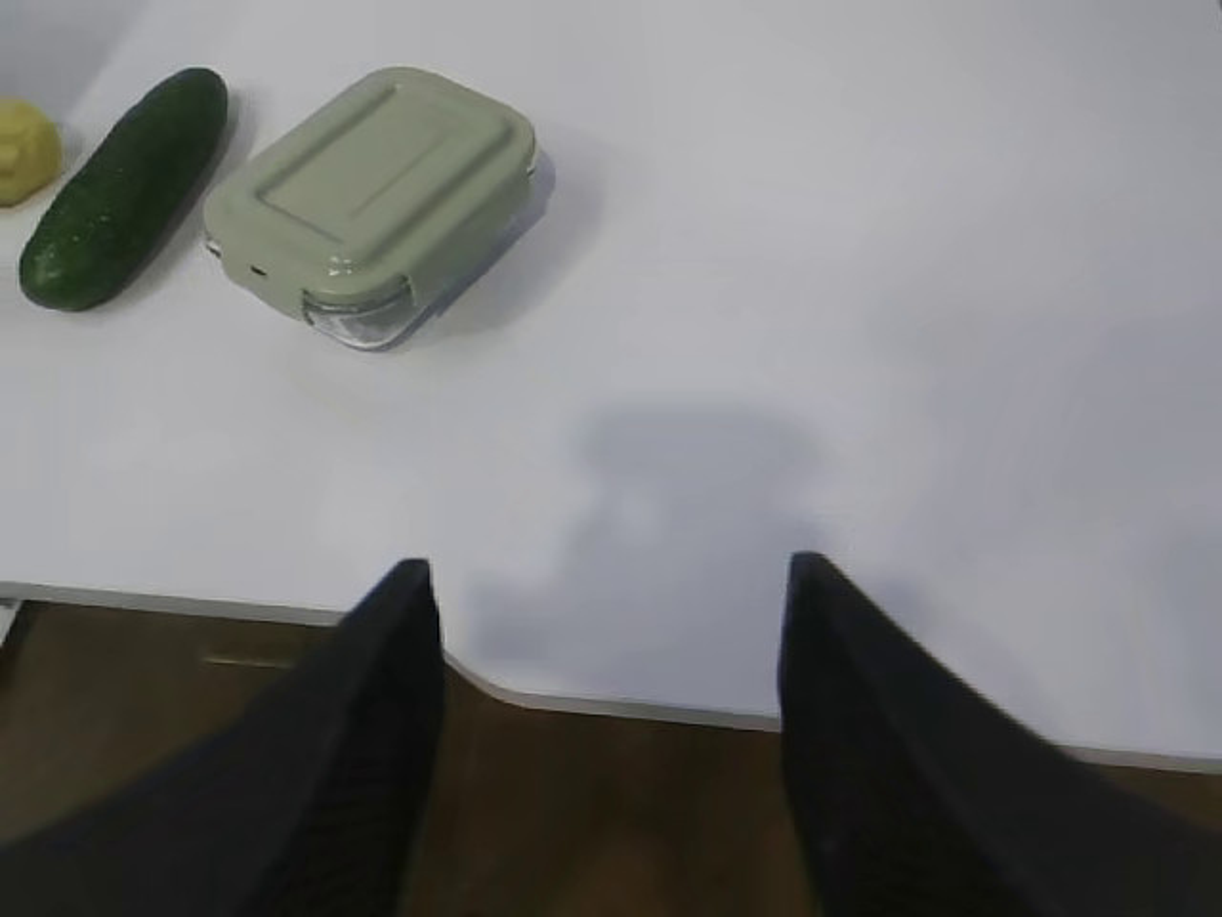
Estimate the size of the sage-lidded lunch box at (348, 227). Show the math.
Actual size ≈ 13.4 cm
Opposite edges: (266, 301), (491, 100)
Size in pixels = sqrt((491 - 266)^2 + (301 - 100)^2) = 302 px
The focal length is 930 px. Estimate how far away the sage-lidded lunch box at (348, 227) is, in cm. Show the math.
Depth = focal length * actual size / size in pixels = 930 * 13.4 / 302 = 41.3 cm
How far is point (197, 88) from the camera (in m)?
0.473
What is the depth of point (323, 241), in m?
0.375
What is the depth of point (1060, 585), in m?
0.360
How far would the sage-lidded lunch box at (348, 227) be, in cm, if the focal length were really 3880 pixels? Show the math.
Depth = focal length * actual size / size in pixels = 3880 * 13.4 / 302 = 172.2 cm
